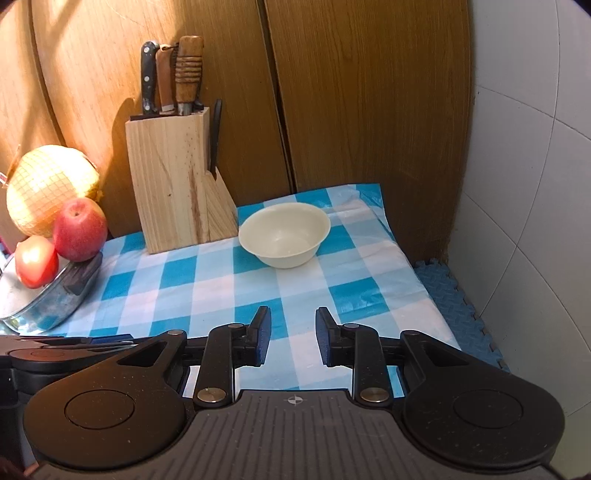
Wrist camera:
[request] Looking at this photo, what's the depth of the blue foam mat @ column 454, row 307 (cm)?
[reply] 57.3 centimetres
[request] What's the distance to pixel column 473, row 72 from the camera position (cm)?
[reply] 35.8 centimetres
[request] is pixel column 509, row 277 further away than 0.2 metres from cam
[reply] yep
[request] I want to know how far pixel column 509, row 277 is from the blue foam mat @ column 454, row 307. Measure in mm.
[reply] 179 millimetres
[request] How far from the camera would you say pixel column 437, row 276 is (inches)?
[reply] 25.6 inches
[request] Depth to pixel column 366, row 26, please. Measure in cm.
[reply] 30.6 centimetres
